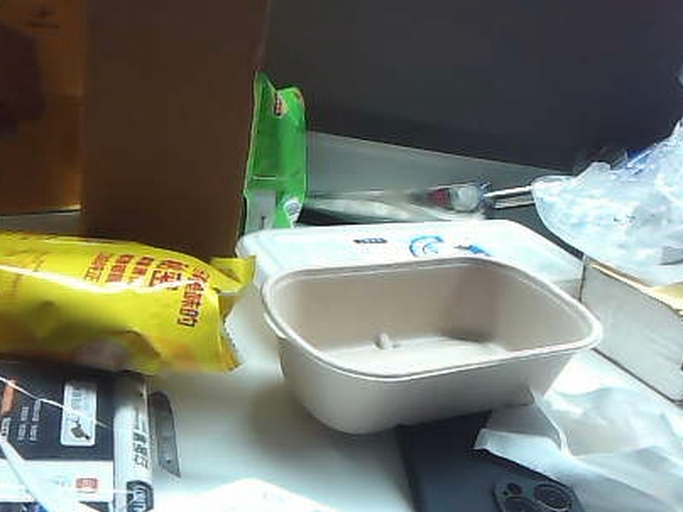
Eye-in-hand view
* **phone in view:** yes
